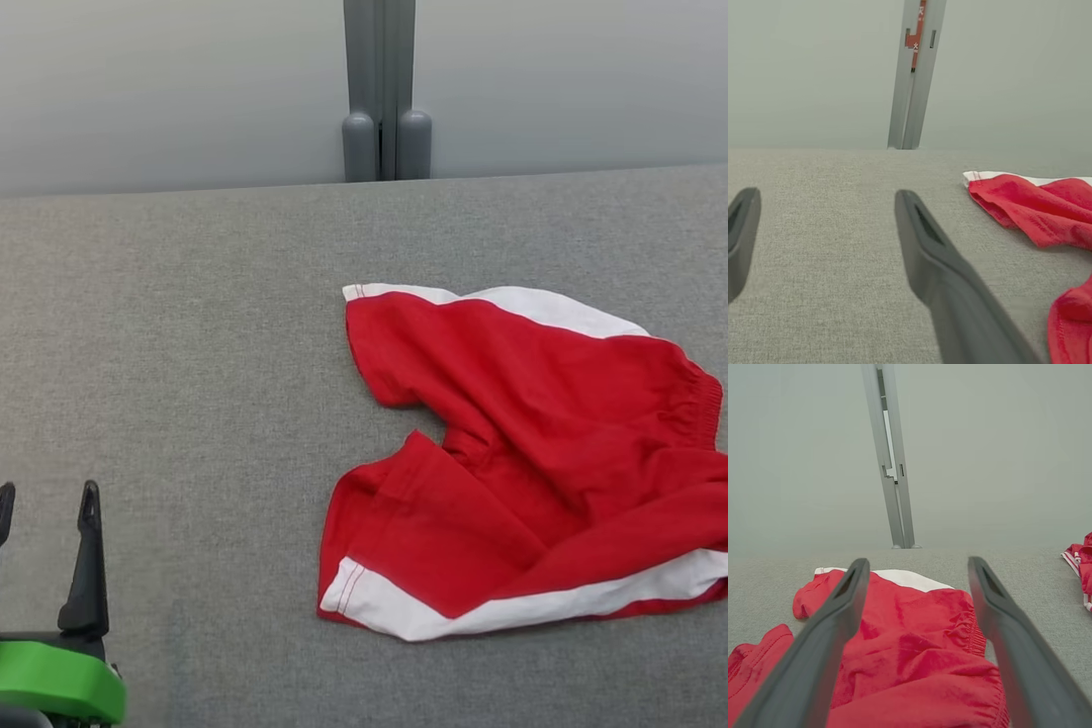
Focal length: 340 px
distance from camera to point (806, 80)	27.2 inches
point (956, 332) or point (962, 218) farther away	point (962, 218)
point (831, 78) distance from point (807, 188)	16.6 inches
